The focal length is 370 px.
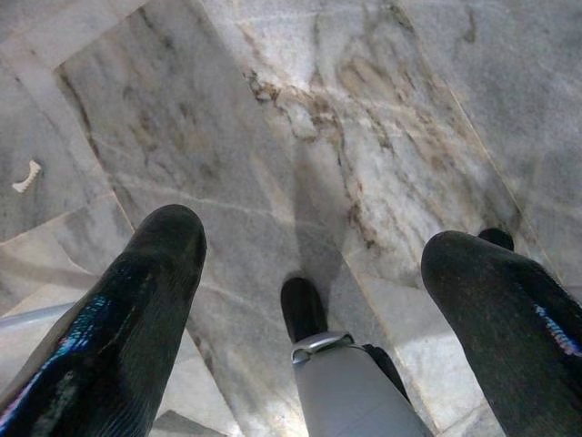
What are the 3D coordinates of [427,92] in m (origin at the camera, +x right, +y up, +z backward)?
(0.242, 0.224, -0.658)

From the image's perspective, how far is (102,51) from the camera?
67.8 cm

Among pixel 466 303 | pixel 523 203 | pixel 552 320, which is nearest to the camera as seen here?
pixel 552 320

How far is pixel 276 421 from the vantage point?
25.73 inches

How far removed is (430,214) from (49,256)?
692 mm

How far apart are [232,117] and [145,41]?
8.46 inches

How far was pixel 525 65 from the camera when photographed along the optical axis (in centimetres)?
65.0

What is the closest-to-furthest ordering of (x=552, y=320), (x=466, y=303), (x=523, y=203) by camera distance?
(x=552, y=320), (x=466, y=303), (x=523, y=203)

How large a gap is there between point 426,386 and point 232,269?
0.399 metres

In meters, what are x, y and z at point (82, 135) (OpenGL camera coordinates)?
(-0.382, 0.152, -0.675)

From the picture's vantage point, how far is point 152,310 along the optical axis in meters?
0.066

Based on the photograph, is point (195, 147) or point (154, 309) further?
point (195, 147)

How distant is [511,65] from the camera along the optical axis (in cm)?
65.1

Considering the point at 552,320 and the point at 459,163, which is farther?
the point at 459,163

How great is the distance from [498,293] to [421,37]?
0.705 meters

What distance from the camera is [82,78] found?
677mm

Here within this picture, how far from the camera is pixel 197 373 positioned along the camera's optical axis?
0.667 meters

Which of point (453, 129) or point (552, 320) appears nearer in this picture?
point (552, 320)

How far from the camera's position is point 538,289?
0.064m

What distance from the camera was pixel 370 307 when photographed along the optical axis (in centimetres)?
65.7

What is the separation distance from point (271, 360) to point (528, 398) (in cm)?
63.5

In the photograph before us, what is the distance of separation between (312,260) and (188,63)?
1.380 feet

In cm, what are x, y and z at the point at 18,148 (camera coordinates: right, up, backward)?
(-50.2, 12.8, -68.0)
